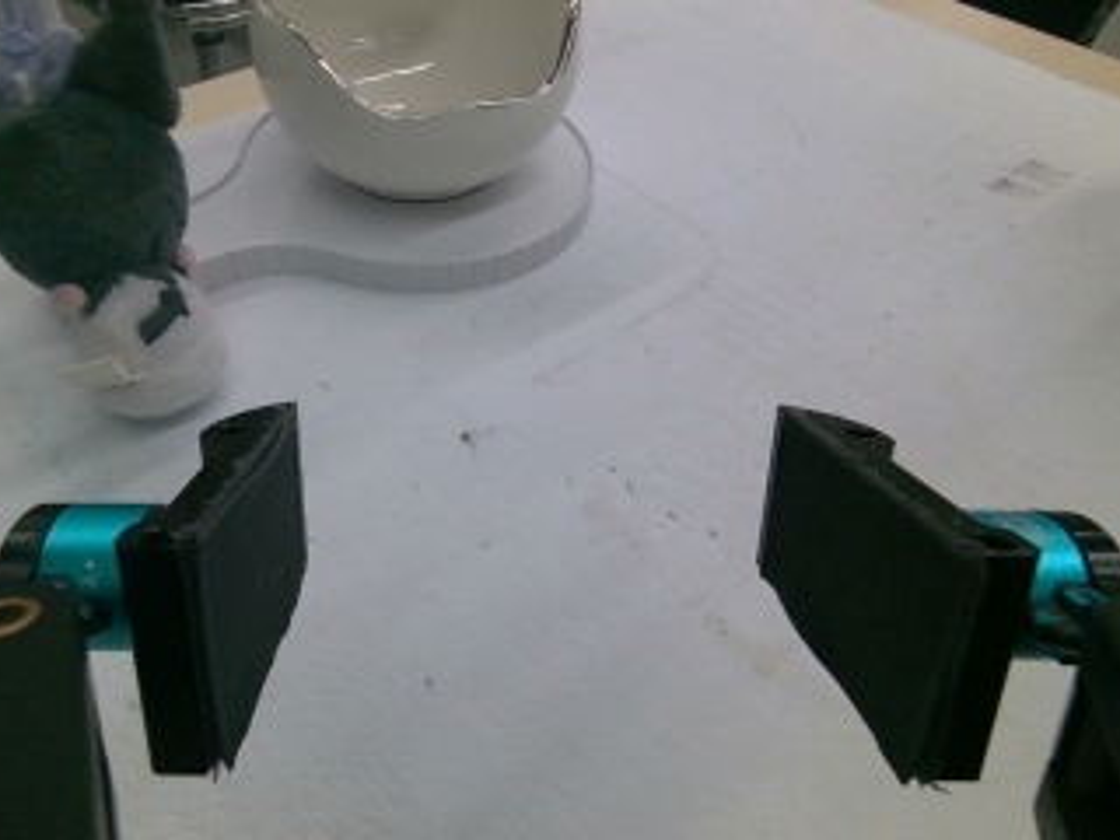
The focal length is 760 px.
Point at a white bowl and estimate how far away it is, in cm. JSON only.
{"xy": [418, 85], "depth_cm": 35.0}
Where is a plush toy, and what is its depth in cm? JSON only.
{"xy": [47, 145], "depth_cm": 21.2}
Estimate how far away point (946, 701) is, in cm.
7.1
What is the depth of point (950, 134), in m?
0.42
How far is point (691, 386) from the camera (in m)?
0.29
